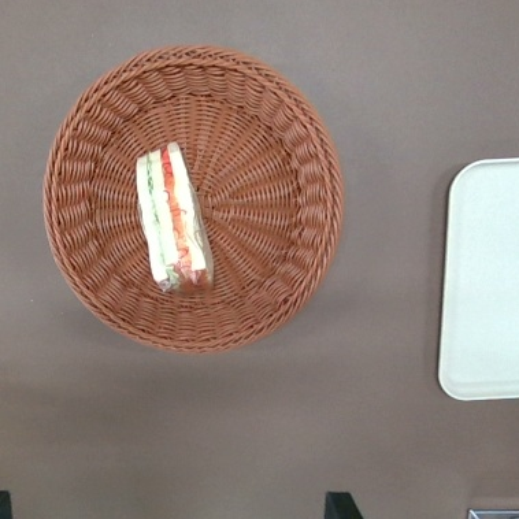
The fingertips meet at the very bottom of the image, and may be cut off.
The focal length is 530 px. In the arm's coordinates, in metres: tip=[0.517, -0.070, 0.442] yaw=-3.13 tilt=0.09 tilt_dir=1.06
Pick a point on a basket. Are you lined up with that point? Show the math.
Basket: pixel (258, 148)
Going straight down, the gripper lands at: (216, 281)
Offset right in the picture ≈ 0.044 m
Offset up in the picture ≈ 0.139 m
Picture right, in the arm's axes = (cos(yaw), sin(yaw)) = (cos(-3.13), sin(-3.13)) = (-1.000, -0.012)
Picture up, in the arm's axes = (-sin(yaw), cos(yaw)) = (0.012, -1.000)
Move = offset right × picture right + offset up × picture up = 0.044 × (-1.000, -0.012) + 0.139 × (0.012, -1.000) = (-0.042, -0.140) m
New position = tip + move = (0.517, -0.070) + (-0.042, -0.140) = (0.475, -0.210) m
Length of the move = √((-0.042)² + (-0.140)²) = 0.146 m
Lined up (within 0.02 m)? 0.146 ≥ 0.02, so no
